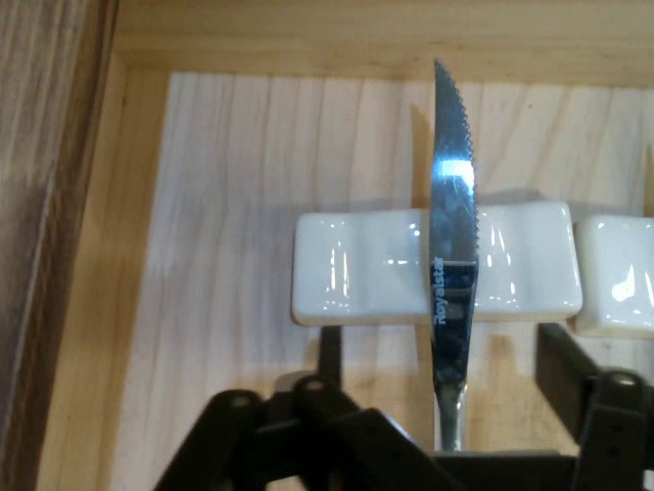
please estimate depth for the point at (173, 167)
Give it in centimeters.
28 centimetres

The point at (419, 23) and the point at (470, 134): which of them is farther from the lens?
The point at (470, 134)

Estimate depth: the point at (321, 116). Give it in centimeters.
27 centimetres

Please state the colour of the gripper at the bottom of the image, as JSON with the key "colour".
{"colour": "black"}

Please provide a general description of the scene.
A shiny metal knife with a serrated edge rests across a glossy white holder on a pale wooden surface with a raised wooden border. Part of a second white object is visible at the right, and the black jaws of a gripper appear at the bottom of the view.

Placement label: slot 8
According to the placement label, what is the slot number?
The slot number is 8.

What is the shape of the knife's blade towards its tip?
Tapered to a point

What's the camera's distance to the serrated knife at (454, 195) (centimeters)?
24 centimetres

